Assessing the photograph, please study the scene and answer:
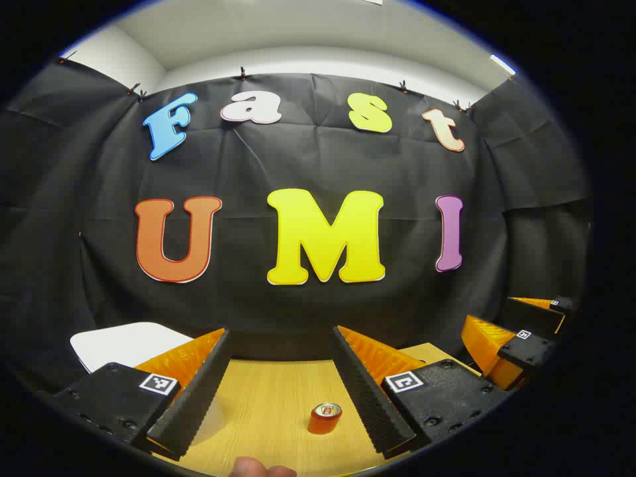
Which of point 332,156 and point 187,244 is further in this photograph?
point 332,156

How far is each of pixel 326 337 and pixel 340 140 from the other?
0.709 meters

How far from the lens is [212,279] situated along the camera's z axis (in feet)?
1.721

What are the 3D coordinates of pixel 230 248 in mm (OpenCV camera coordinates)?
(-239, 29, 544)

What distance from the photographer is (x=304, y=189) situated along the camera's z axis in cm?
59.9

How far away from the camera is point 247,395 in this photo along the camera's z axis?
1.255 ft

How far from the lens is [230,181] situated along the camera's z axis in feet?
1.854

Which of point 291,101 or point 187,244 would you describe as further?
point 291,101

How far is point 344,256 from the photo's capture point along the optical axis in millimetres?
595

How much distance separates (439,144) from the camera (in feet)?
2.096

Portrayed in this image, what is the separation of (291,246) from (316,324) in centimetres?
26.6

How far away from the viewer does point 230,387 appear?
0.407m

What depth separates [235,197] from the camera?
562mm

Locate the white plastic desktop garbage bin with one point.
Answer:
[128,345]

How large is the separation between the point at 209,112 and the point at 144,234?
0.544 metres

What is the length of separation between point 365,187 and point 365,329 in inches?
19.65

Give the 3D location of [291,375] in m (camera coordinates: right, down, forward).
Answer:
(-0.059, 0.465, 0.506)

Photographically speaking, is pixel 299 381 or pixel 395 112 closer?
pixel 299 381

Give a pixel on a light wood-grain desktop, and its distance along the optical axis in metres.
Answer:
(266, 403), 0.360 metres
